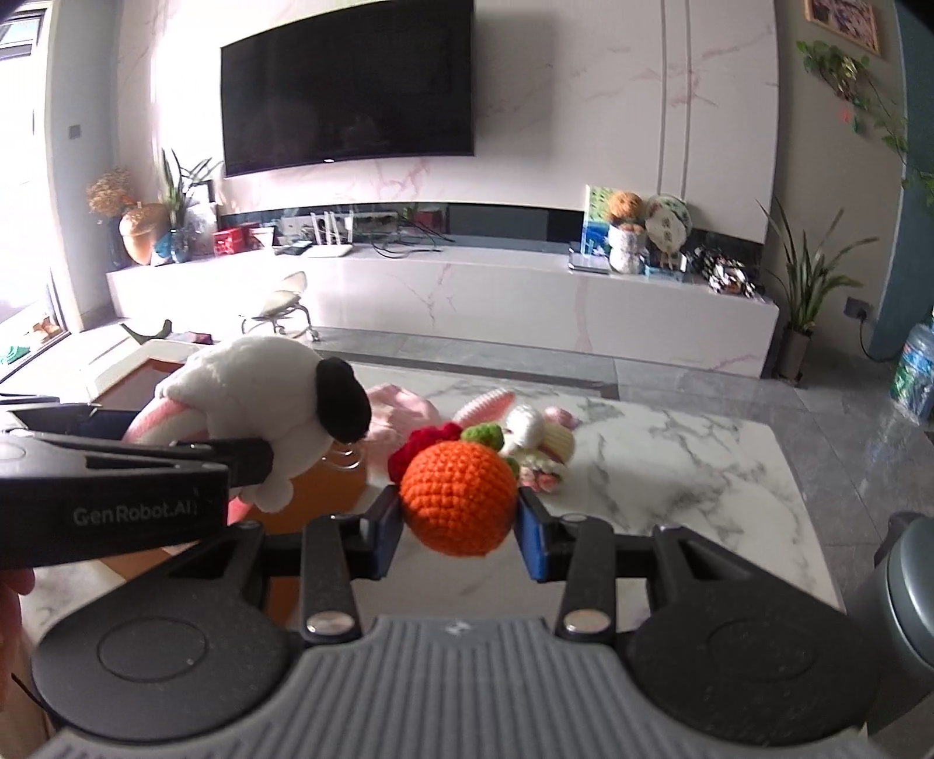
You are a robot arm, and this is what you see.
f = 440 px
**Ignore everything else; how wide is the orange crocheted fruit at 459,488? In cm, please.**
The orange crocheted fruit at 459,488: about 3.5 centimeters.

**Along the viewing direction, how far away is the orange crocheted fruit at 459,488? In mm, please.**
The depth is 123 millimeters.

